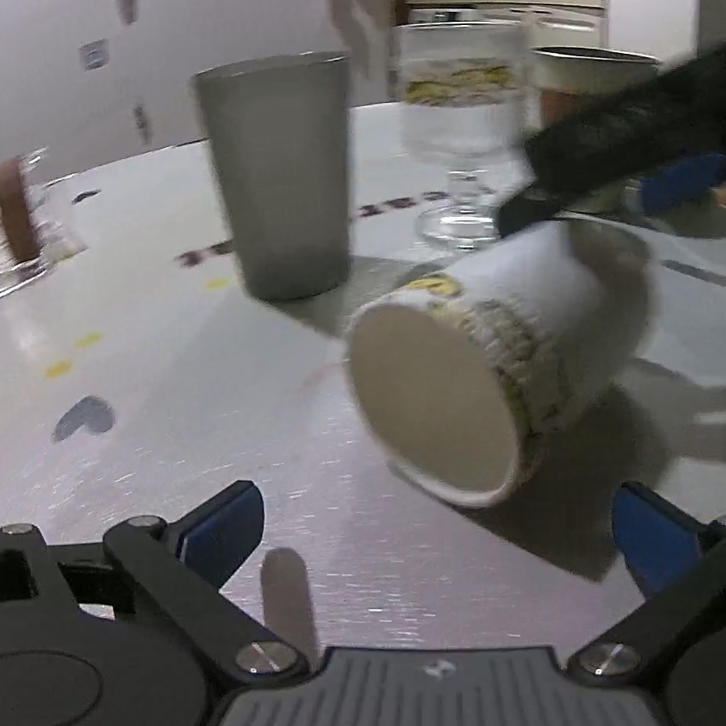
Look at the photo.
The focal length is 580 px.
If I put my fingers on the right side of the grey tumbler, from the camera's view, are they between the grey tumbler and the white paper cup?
yes

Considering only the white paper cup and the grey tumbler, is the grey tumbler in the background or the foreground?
the background

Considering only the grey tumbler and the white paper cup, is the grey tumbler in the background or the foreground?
the background

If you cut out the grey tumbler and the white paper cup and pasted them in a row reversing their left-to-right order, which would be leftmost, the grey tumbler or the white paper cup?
the white paper cup

